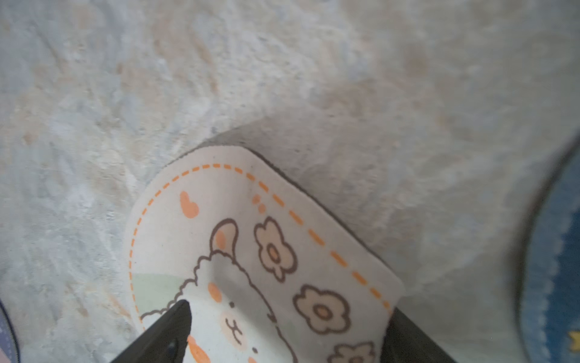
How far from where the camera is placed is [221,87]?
0.298 ft

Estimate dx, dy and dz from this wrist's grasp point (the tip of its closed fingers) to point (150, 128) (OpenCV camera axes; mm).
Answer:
(-69, -80, 10)

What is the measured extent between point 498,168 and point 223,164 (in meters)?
0.106

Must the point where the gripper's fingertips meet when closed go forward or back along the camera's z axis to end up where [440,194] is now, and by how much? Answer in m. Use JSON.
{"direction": "back", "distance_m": 0.018}

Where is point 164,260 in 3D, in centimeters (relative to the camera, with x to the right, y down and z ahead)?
(-6.7, 3.8, 11.4)

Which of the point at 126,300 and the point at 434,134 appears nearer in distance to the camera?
the point at 434,134

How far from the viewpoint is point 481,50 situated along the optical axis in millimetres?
66

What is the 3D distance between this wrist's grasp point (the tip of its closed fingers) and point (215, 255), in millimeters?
39

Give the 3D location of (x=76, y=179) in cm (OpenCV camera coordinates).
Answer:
(-13.0, -0.5, 12.7)

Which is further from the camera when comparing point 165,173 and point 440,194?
point 165,173

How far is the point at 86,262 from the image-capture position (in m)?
0.142

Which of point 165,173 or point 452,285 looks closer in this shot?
point 452,285

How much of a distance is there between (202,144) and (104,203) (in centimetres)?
8.0

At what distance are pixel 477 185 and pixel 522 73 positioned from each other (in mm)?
34

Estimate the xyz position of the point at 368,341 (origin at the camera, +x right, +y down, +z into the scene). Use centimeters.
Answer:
(3.1, 5.1, 7.3)

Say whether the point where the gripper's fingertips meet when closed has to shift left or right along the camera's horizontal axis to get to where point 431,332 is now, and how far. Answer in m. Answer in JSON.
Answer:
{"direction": "right", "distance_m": 0.064}

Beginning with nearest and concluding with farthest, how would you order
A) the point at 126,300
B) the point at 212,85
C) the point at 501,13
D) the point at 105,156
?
the point at 501,13, the point at 212,85, the point at 105,156, the point at 126,300

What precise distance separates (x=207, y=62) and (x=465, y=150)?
0.354 feet

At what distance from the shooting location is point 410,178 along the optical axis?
0.079m

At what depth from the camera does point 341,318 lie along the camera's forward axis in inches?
2.94

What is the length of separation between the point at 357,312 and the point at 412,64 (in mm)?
84

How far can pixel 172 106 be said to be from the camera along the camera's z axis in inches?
3.91

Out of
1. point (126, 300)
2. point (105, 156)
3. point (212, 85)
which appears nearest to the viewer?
point (212, 85)

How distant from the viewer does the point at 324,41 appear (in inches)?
3.02

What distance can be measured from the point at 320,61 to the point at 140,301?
0.161 meters

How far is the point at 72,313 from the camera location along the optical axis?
6.28 inches

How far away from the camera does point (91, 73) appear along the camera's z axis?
10.8 centimetres
